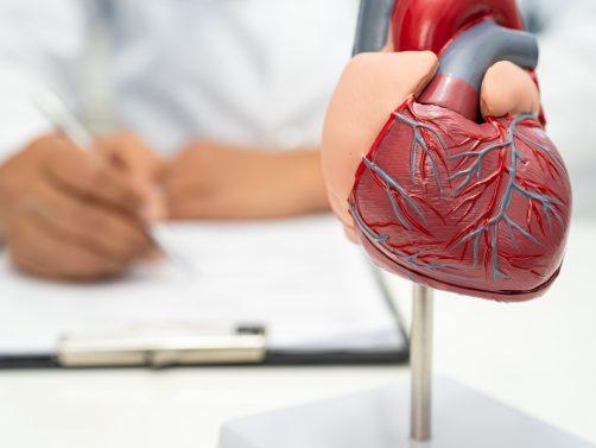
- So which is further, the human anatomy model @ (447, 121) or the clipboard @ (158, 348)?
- the clipboard
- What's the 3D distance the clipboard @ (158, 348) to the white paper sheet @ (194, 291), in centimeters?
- 8.1 centimeters
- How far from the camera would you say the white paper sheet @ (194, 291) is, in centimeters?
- 68.2 centimeters
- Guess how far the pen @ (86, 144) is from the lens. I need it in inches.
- 29.4 inches
